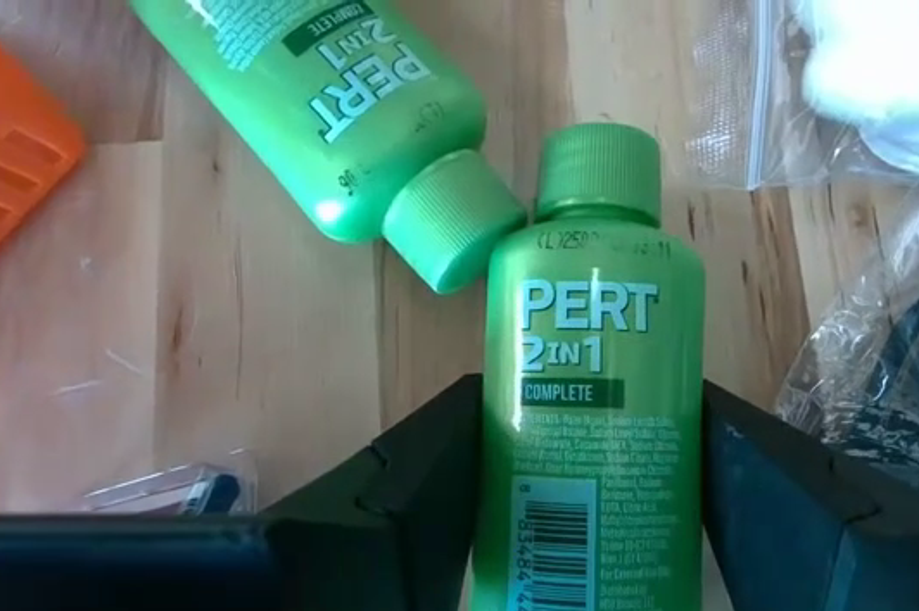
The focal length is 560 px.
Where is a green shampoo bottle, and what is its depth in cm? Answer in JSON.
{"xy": [586, 551], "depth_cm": 7.7}
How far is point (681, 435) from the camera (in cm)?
8.2
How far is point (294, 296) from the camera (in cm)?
10.2
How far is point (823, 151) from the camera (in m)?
0.108
